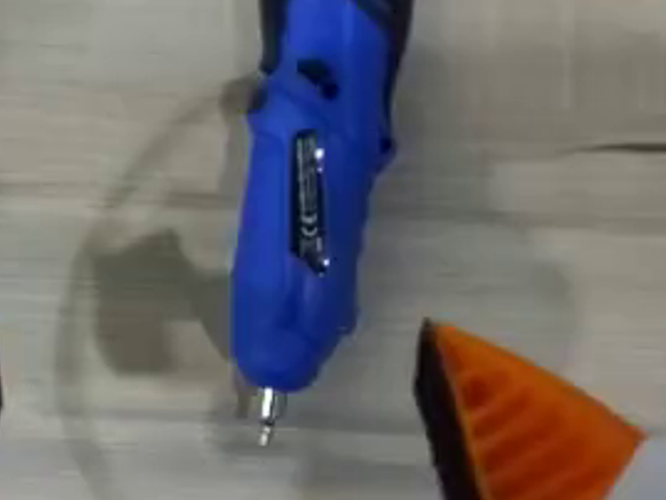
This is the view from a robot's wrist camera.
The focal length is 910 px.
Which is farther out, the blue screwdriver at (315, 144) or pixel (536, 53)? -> pixel (536, 53)
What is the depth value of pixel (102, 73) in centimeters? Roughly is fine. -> around 35 cm
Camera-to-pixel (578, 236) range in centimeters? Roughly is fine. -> around 38 cm
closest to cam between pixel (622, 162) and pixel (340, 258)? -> pixel (340, 258)
